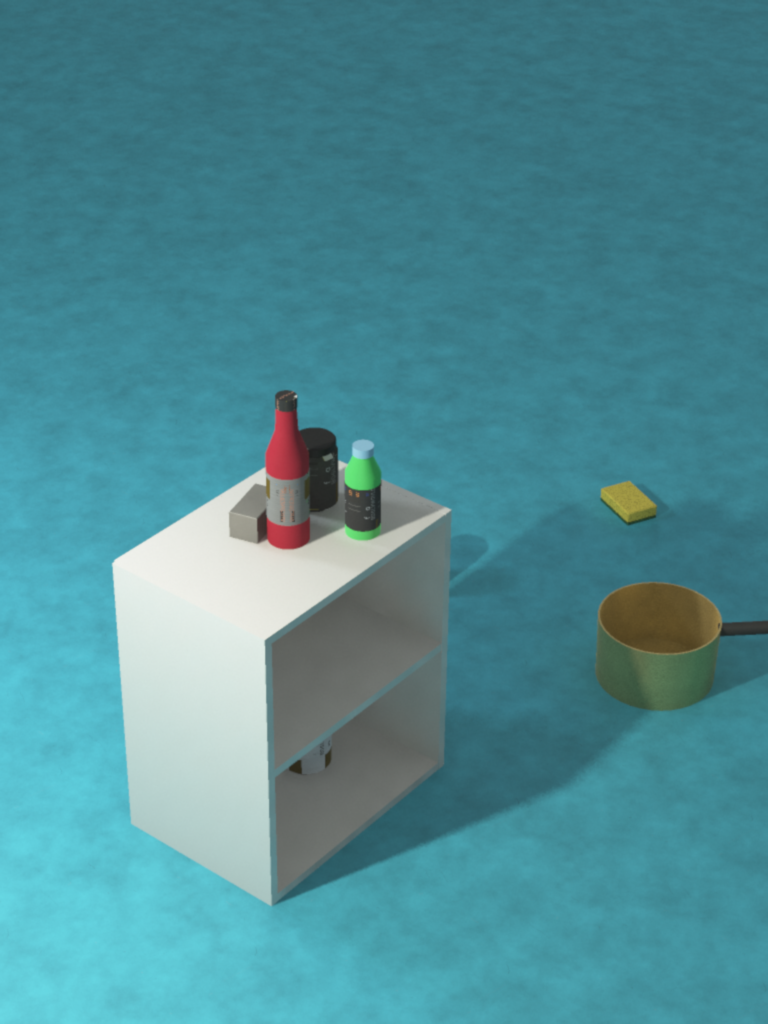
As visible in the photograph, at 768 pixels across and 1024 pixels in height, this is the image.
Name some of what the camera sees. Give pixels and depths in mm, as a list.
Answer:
- block (249,516): 3033 mm
- bottle (363,493): 3018 mm

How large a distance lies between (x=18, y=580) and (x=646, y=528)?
1.128m

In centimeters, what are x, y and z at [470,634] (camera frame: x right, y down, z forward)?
(14.6, 20.7, 367.6)

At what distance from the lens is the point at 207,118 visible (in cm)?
549.9

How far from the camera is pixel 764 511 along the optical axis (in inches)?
157.56

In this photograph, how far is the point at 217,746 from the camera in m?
3.037

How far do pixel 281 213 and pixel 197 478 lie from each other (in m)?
1.153

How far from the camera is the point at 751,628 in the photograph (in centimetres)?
349.7

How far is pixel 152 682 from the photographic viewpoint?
3.072 metres

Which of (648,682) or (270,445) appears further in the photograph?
(648,682)

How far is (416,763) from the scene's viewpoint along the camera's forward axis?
337.1 centimetres

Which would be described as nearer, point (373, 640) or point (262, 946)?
point (262, 946)

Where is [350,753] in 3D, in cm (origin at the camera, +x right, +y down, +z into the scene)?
(-5.2, 37.6, 338.9)

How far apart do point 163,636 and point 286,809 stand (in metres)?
0.418

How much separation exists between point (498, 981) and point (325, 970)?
0.786 ft

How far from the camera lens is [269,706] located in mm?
2930

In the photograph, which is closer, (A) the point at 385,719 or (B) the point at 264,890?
(B) the point at 264,890

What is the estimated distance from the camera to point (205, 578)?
9.779ft
